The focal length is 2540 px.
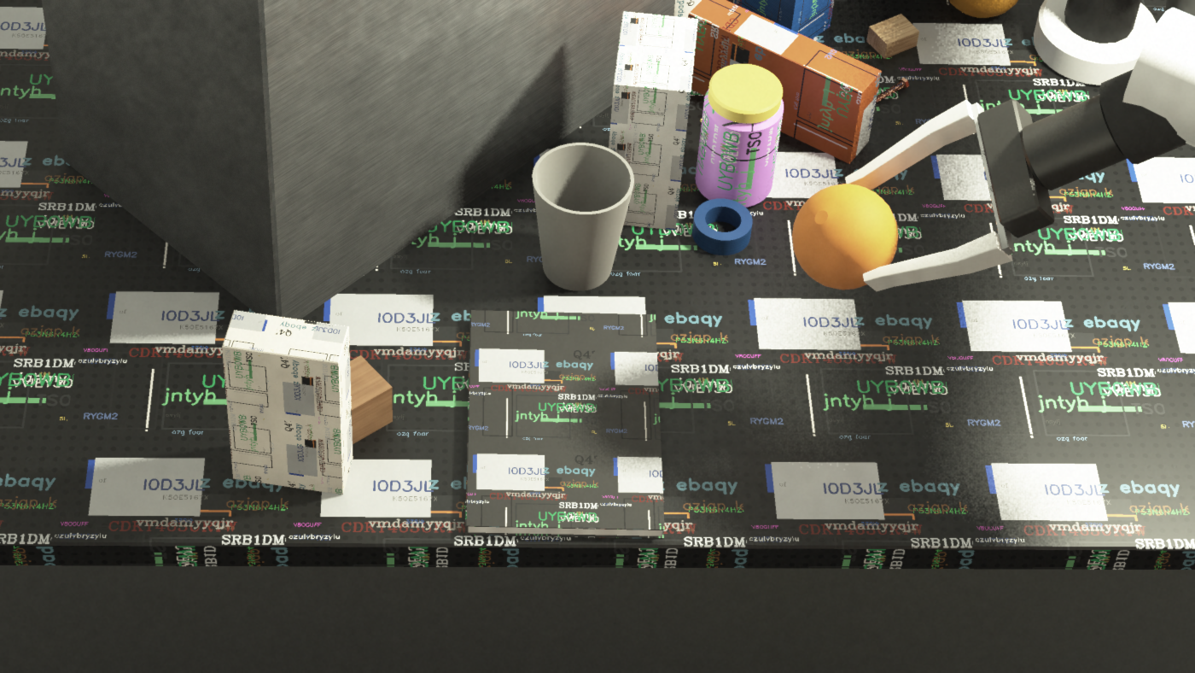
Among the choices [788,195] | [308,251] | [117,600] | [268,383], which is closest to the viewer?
[268,383]

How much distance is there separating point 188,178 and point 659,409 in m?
0.437

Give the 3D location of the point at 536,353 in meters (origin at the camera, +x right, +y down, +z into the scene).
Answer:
(-0.051, 0.014, 2.128)

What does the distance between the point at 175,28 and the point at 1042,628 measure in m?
1.371

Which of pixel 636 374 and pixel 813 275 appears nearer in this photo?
pixel 813 275

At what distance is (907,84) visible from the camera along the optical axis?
93.91 inches

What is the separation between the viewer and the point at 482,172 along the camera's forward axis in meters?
2.246

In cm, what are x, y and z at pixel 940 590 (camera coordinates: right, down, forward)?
(39.6, 29.4, 293.2)

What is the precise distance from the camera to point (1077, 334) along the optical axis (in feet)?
7.191

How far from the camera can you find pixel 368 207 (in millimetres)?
2137

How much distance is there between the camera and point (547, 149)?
231.0 cm

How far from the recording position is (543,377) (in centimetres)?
211.0

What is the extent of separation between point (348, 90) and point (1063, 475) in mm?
662

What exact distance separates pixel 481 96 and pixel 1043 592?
3.614 ft

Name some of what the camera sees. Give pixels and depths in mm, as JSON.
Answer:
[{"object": "book", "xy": [563, 425], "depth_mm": 2076}]

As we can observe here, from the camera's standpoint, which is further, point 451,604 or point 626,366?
point 451,604

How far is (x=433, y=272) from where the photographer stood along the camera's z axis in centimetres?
219.9

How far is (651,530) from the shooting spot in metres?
2.014
